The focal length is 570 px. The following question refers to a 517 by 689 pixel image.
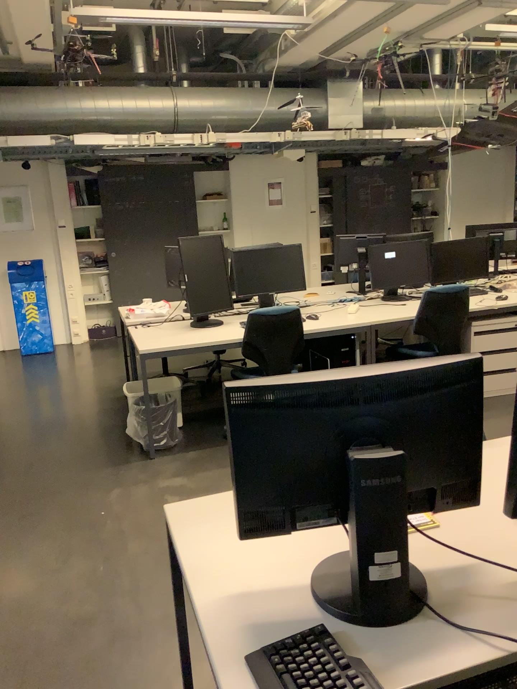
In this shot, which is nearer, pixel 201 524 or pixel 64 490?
pixel 201 524

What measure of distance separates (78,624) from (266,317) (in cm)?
199

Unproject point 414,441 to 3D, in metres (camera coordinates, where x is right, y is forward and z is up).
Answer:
(0.33, 1.21, -0.22)

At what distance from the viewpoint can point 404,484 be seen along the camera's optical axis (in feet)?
4.03

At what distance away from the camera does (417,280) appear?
468 cm

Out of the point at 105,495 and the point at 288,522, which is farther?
the point at 105,495

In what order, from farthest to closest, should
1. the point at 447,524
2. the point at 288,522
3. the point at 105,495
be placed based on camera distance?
the point at 105,495 > the point at 447,524 > the point at 288,522

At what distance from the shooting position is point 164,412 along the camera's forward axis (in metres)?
3.68

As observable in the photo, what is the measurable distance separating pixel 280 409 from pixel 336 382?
128 millimetres

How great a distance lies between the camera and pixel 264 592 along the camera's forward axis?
1.24m

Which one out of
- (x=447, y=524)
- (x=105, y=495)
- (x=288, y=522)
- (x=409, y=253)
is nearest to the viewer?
(x=288, y=522)

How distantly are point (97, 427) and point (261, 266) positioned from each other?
5.64ft

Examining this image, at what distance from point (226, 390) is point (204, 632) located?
0.49 meters

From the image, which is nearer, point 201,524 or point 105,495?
point 201,524

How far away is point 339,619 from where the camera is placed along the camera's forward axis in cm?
115

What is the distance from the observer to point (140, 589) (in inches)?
94.4

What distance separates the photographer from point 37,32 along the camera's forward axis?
389cm

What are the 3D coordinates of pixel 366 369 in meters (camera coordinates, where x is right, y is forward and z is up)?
(0.23, 1.20, -0.07)

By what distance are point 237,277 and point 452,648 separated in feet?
12.2

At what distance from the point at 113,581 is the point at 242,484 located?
5.21 ft

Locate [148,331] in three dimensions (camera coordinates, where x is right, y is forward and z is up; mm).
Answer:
(-763, 3996, 41)

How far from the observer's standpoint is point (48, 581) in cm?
249

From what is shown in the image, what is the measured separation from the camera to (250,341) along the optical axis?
3.55 m
